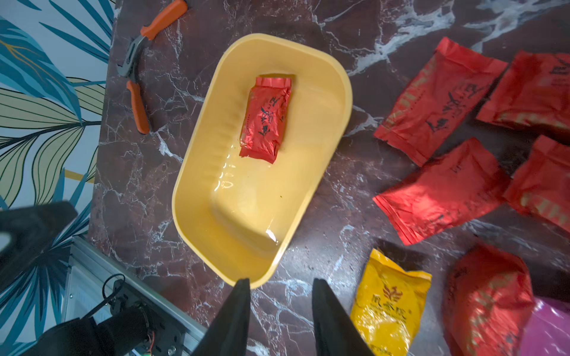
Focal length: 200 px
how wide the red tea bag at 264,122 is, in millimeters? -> approx. 50 millimeters
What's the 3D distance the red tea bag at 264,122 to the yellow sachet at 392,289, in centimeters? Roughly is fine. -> approx. 21 centimeters
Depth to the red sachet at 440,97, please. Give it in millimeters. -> approx. 175 millimeters
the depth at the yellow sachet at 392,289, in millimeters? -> approx. 192 millimeters
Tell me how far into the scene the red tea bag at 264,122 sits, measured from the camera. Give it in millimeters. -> approx. 243 millimeters
